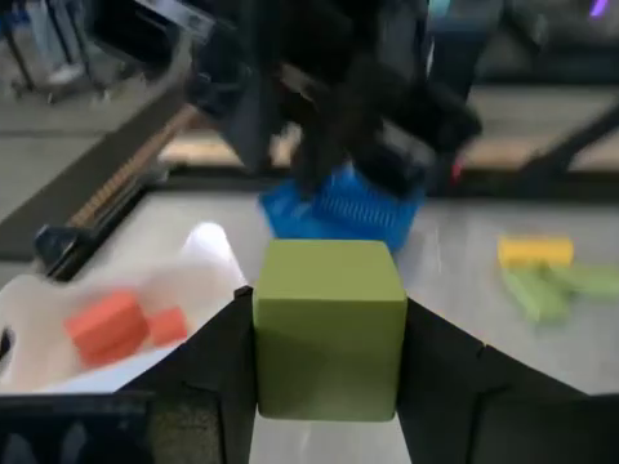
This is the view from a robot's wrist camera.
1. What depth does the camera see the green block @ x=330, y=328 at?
about 8.5 centimeters
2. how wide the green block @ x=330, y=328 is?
about 3.0 centimeters
